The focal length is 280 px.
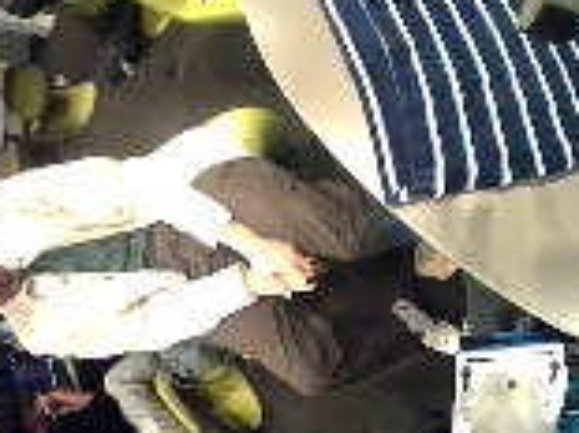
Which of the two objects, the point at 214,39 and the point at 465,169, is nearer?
the point at 465,169

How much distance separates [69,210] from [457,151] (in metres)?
0.650

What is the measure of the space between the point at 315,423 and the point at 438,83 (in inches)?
56.37

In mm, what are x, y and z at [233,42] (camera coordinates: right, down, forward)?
(-257, -901, 1323)

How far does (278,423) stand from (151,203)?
132.7cm

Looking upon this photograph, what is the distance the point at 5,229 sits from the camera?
0.415 meters

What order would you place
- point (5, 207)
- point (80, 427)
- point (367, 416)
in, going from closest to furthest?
point (5, 207) < point (80, 427) < point (367, 416)

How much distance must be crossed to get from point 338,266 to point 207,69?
1.213 meters

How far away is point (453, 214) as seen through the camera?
0.227m

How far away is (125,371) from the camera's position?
941 millimetres

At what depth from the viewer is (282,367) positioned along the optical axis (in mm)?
518

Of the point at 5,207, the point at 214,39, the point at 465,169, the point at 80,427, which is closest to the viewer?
the point at 465,169

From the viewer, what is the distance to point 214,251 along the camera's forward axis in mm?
619

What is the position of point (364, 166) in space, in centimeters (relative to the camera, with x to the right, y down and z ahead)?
(7.0, -4.8, 26.4)

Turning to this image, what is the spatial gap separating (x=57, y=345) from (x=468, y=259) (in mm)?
785

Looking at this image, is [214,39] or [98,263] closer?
[98,263]

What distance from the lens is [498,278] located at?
20.6 cm

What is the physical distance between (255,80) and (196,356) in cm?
127.8

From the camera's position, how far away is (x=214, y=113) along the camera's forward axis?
138.2 centimetres

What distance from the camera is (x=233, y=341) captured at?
0.570 metres

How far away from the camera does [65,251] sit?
0.495 meters

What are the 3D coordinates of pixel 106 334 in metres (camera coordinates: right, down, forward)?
(-0.422, 0.262, 0.522)

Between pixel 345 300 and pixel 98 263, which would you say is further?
pixel 345 300
